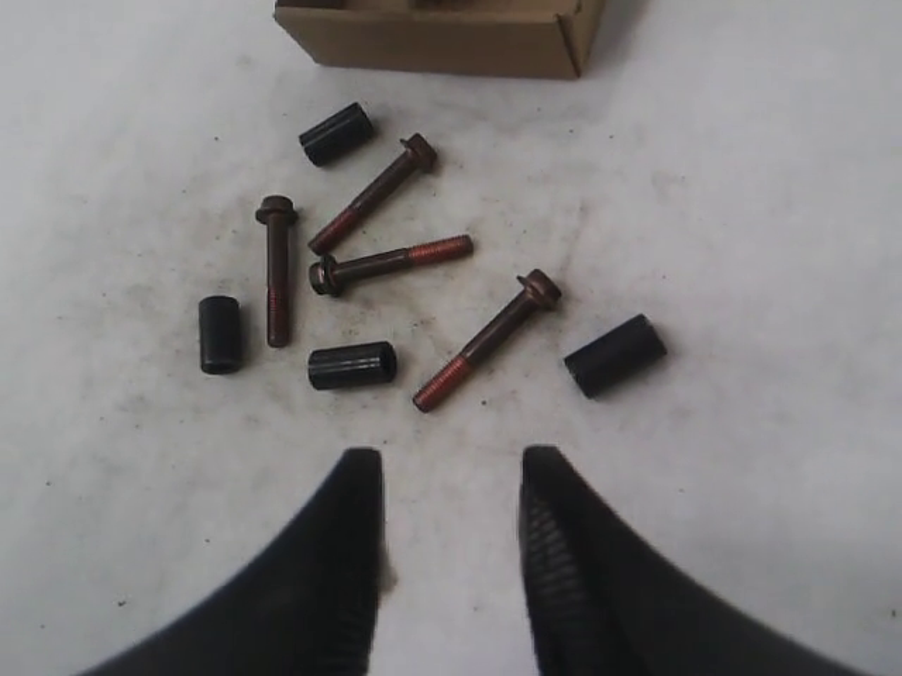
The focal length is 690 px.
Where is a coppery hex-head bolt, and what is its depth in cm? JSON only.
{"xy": [540, 295], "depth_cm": 27.3}
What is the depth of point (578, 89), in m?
0.316
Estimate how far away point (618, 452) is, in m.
0.254
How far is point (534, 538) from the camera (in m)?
0.104
